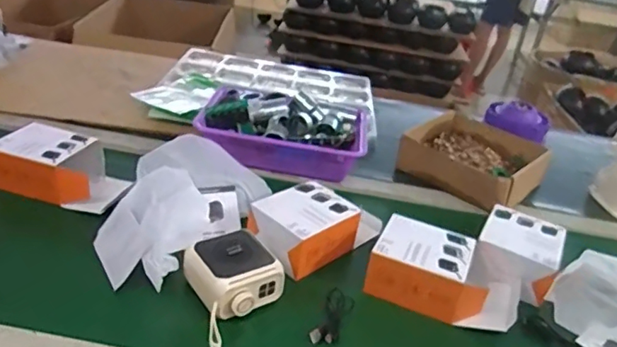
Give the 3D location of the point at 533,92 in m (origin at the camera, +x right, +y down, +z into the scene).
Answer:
(0.776, -0.280, 1.869)

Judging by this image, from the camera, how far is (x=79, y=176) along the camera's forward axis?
718 mm

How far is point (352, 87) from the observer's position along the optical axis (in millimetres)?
1293

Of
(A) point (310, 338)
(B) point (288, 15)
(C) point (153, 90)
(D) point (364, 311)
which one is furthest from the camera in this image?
(B) point (288, 15)

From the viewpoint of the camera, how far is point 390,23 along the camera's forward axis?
246.6cm

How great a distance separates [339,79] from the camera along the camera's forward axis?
132.1cm

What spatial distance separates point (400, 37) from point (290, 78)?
1.356 m

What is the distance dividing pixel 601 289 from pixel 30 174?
77.4cm

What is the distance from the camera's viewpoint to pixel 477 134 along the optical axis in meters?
1.054

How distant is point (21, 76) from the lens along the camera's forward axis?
1072mm

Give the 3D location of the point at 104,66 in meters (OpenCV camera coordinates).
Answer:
(-0.436, -0.228, 1.156)

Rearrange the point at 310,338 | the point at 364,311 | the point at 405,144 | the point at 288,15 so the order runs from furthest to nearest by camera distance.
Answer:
the point at 288,15, the point at 405,144, the point at 364,311, the point at 310,338

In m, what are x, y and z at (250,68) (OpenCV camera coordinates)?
(-0.138, -0.252, 1.297)

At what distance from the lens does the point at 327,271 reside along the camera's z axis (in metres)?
0.684

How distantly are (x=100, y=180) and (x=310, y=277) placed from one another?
13.91 inches

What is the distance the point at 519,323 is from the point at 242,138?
0.478 meters

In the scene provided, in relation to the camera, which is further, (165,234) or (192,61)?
(192,61)

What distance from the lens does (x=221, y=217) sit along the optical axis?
2.377 ft

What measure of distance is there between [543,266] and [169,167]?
49.7 cm

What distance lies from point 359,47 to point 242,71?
4.373ft

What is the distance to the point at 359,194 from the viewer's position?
2.843ft

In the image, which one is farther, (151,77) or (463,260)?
(151,77)

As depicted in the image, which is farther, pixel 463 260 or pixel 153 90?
pixel 153 90
